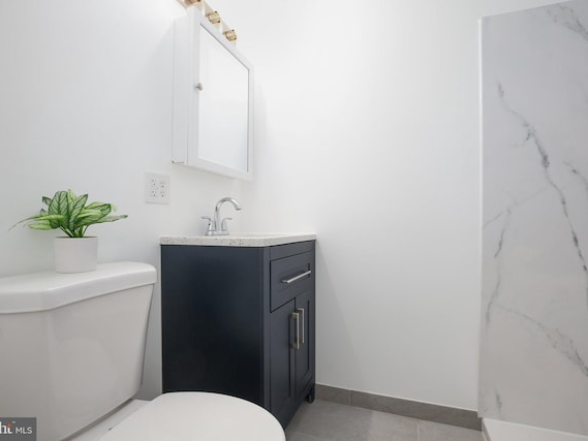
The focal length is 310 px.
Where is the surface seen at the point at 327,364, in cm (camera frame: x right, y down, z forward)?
(18, 77, 165)

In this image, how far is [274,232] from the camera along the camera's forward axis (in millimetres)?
1765

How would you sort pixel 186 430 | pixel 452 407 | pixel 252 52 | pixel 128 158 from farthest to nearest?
1. pixel 252 52
2. pixel 452 407
3. pixel 128 158
4. pixel 186 430

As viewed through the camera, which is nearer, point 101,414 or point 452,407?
point 101,414

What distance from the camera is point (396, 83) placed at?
155 centimetres

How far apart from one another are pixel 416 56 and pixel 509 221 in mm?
894

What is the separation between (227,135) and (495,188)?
1275 millimetres

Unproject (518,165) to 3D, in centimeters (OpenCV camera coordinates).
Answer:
(94, -23, 129)

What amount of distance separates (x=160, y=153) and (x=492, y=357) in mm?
1650

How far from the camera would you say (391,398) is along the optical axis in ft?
5.04

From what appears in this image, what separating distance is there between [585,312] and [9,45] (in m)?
2.09

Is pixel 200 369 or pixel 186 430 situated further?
pixel 200 369

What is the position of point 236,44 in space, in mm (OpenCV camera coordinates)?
(-353, -1074, 1888)

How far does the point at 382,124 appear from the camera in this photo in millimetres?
1571

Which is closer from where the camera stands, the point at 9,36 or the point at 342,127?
the point at 9,36

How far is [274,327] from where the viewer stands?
45.7 inches

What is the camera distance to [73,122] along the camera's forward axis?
95 cm

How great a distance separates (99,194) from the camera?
1.03 metres

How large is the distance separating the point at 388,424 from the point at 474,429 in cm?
38

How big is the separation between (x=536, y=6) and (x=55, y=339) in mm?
2097

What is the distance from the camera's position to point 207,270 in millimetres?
1146

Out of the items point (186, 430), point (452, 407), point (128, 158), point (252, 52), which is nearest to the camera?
point (186, 430)

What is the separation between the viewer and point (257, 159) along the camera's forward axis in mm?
1830
